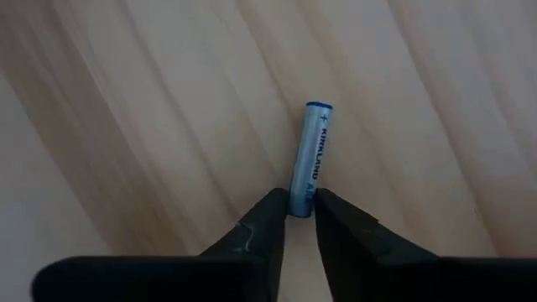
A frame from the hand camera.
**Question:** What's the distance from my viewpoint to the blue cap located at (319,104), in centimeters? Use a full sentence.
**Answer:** In this image, the depth of the blue cap located at (319,104) is roughly 9.7 centimeters.

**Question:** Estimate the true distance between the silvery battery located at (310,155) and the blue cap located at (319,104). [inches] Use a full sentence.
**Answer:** The real-world distance between the silvery battery located at (310,155) and the blue cap located at (319,104) is approximately 0.7 inches.

